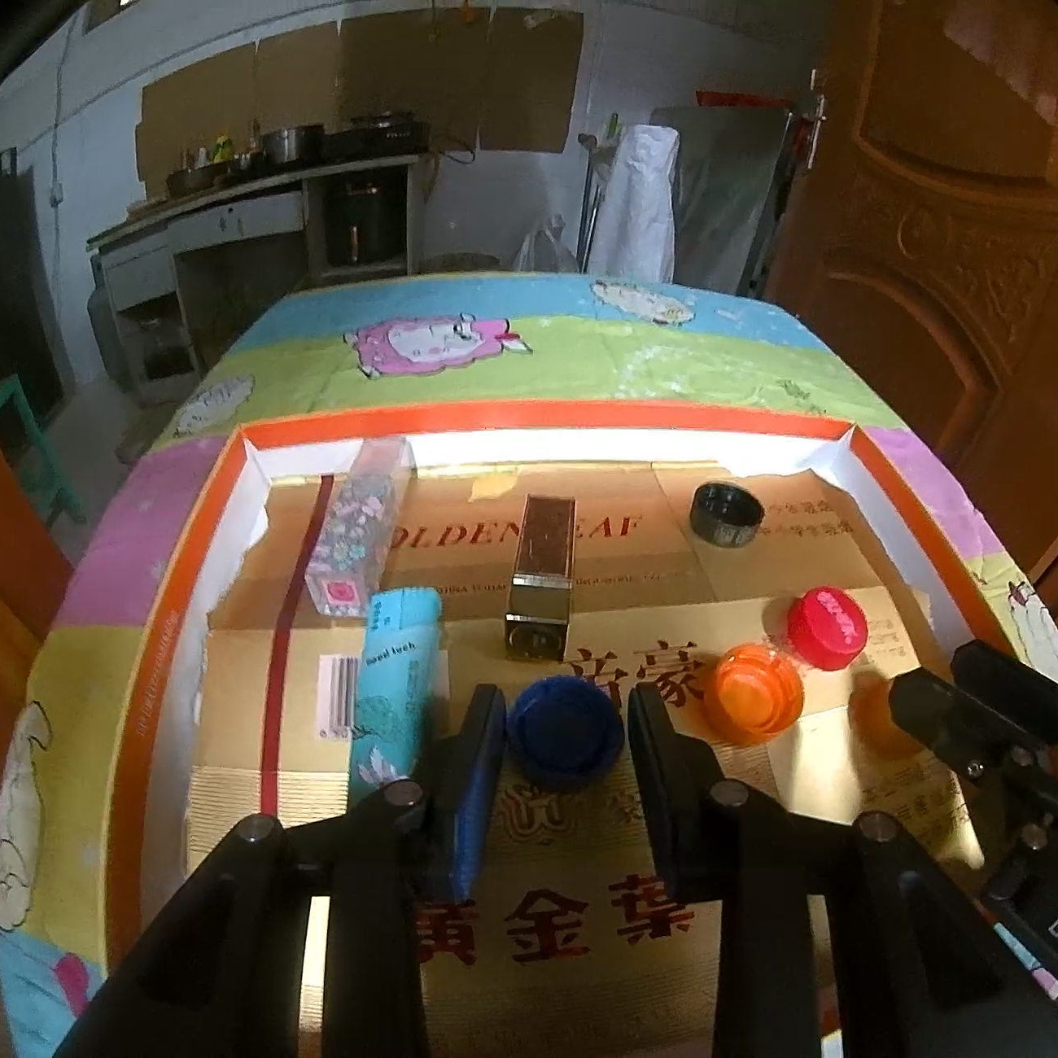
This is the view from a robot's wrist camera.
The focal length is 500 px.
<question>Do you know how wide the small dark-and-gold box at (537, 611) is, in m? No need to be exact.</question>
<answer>0.02</answer>
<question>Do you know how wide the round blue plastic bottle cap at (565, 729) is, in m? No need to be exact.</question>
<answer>0.03</answer>
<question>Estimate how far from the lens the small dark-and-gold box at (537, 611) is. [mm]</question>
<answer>138</answer>
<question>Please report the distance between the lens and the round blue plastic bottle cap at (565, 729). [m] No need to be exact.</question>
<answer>0.13</answer>
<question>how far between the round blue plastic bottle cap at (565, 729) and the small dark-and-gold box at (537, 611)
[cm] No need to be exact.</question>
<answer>3</answer>
